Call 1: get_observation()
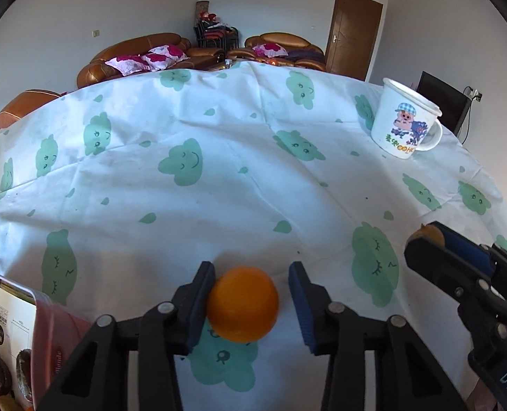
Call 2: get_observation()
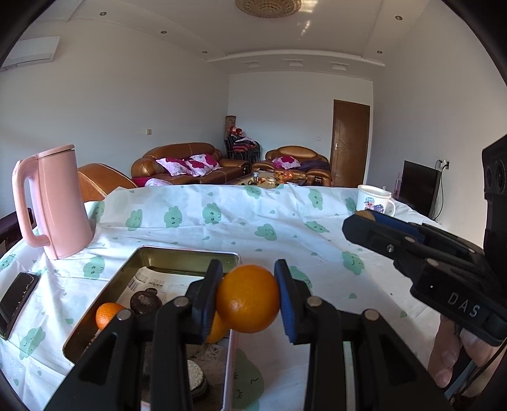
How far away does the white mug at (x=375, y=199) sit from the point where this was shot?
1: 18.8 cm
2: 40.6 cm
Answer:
2
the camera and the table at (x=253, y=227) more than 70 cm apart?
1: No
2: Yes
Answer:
1
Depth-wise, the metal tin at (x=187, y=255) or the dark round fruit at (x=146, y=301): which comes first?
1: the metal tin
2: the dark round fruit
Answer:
2
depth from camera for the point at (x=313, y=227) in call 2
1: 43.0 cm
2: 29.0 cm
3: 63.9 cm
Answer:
1
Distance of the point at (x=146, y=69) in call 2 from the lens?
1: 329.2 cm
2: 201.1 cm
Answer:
2
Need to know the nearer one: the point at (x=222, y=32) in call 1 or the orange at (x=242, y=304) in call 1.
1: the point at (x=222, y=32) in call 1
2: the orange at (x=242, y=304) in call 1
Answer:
2
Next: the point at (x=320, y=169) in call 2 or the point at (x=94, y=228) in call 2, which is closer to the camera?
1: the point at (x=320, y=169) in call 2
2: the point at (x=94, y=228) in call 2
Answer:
2
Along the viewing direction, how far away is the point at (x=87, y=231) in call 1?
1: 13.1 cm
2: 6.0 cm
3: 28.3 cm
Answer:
1
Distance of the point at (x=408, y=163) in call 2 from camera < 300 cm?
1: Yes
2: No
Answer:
1
